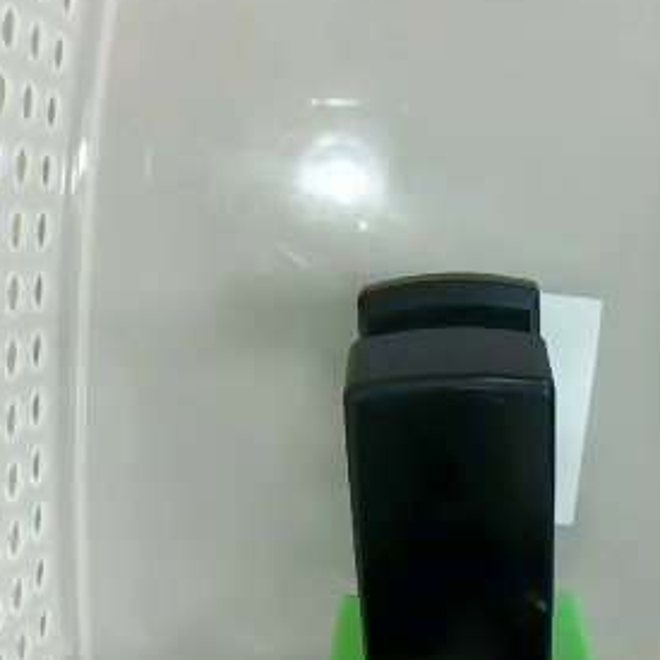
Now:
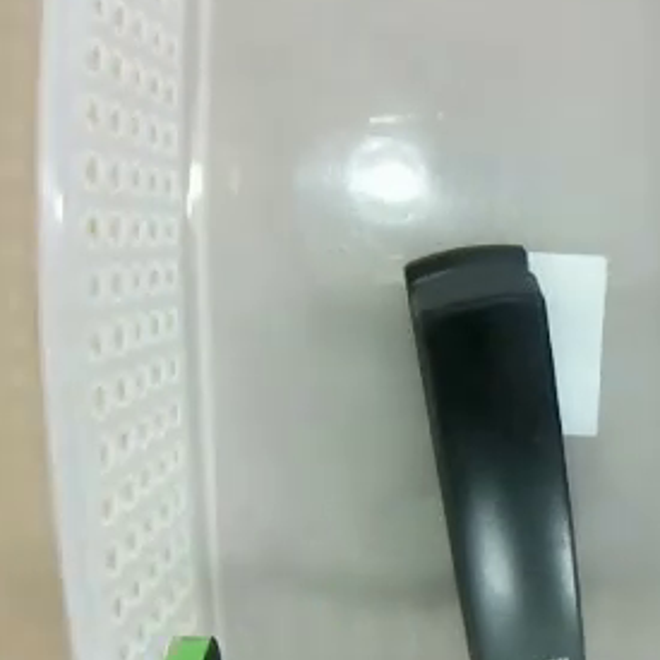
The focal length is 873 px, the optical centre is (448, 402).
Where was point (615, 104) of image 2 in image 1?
[628, 107]
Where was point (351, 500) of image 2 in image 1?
[257, 584]
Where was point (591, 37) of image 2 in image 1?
[604, 20]
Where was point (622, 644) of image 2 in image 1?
out of view
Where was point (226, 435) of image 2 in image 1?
[105, 492]
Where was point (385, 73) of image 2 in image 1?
[337, 43]
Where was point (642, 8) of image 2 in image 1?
out of view
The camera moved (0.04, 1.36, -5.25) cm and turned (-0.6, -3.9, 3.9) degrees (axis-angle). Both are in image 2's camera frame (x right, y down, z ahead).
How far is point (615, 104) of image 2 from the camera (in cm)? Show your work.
Match in image 1: (628, 107)
Lens distortion: too large to triangulate
Depth ≈ 22.7 cm
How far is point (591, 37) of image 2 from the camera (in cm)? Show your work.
Match in image 1: (604, 20)
Lens distortion: too large to triangulate
Depth ≈ 22.3 cm
